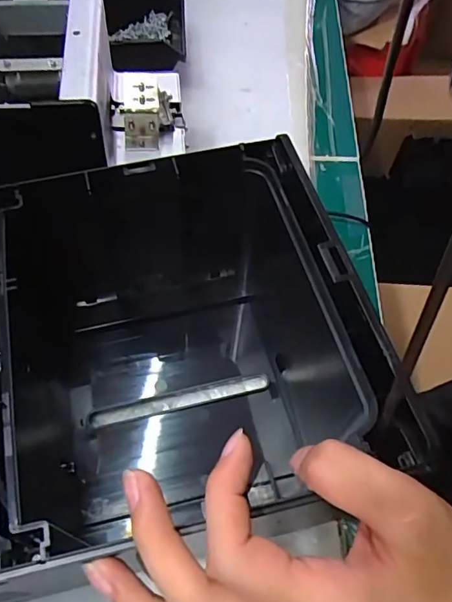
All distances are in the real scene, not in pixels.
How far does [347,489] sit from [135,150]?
28.2 cm

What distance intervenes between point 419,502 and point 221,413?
0.18 meters

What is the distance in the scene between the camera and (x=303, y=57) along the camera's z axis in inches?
21.47

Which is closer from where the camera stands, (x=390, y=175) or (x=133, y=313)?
(x=133, y=313)

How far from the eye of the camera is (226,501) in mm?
172

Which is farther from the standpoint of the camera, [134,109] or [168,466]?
[134,109]

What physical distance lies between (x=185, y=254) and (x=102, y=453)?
155 millimetres

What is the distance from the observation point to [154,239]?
37.2 cm

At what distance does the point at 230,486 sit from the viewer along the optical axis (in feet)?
0.58

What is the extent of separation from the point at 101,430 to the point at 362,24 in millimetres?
1080

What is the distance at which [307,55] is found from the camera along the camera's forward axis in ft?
1.81

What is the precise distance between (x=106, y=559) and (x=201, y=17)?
60.9cm

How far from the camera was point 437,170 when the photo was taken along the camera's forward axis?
41.71 inches

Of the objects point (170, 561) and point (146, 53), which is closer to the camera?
point (170, 561)

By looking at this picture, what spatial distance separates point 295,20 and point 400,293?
41.0 centimetres

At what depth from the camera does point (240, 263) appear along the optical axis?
383 millimetres

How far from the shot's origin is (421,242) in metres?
1.08

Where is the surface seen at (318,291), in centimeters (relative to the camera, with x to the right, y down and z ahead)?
(4.3, -0.4, 23.9)

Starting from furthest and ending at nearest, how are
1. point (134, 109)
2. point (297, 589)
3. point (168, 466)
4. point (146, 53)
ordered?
1. point (146, 53)
2. point (134, 109)
3. point (168, 466)
4. point (297, 589)

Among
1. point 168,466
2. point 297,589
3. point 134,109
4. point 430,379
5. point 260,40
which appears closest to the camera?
point 297,589

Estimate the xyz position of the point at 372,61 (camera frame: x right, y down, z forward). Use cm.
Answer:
(31.9, -52.4, 112.5)

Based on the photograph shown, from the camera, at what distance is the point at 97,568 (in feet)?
0.58

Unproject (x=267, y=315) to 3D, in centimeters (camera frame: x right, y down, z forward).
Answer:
(3.1, 1.1, 38.2)
